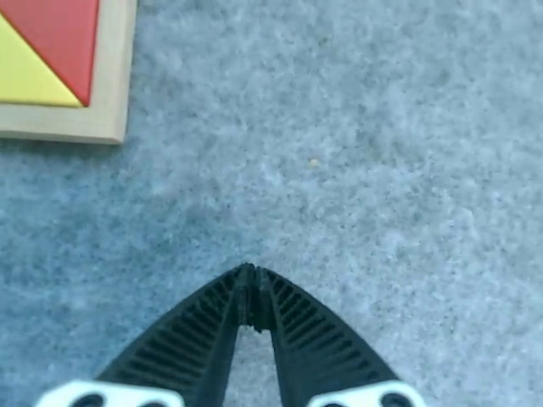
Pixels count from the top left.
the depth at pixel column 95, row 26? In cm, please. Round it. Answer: 13cm, roughly.
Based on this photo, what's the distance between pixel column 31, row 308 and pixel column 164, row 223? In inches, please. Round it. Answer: Roughly 2in in a straight line.
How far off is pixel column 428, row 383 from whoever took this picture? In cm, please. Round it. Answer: Close to 13cm.
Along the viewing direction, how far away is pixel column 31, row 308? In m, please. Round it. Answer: Maybe 0.12m.
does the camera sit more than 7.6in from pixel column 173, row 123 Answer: nope
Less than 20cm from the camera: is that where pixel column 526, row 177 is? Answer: yep
